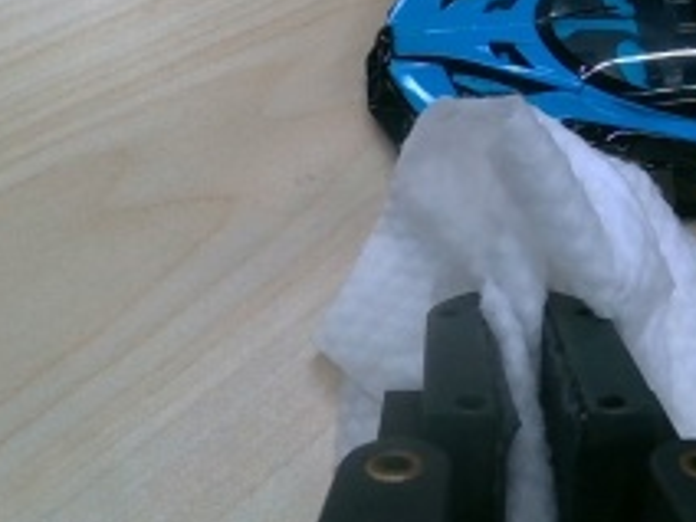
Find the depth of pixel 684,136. 12.9 centimetres
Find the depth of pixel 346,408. 11.9 centimetres
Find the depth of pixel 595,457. 6.7 centimetres
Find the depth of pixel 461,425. 6.8 centimetres
